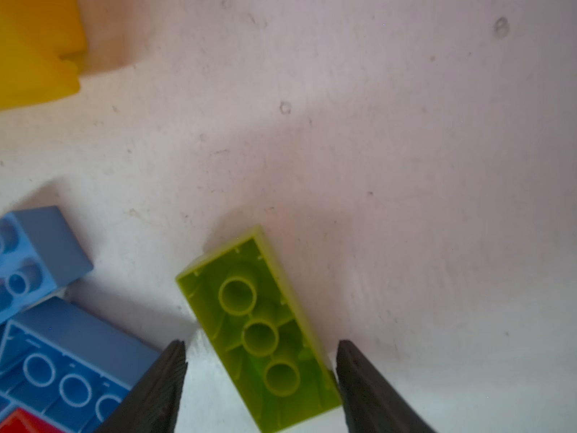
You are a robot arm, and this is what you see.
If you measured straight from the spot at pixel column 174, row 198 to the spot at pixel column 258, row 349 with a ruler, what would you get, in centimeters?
approximately 6.4 cm

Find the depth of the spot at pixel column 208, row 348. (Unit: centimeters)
approximately 10.7 cm

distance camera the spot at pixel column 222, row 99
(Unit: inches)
approximately 3.6 in

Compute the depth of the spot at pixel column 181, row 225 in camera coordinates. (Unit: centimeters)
approximately 9.9 cm

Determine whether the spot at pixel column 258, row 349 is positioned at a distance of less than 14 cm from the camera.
yes

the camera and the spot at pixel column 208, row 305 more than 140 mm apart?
no

